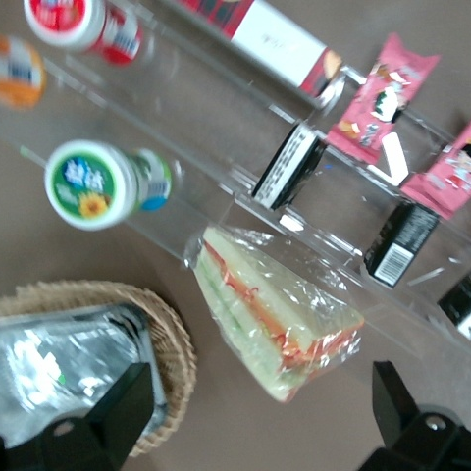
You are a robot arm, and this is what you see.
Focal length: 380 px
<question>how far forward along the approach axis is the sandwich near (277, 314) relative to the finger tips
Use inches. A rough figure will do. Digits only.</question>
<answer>4</answer>
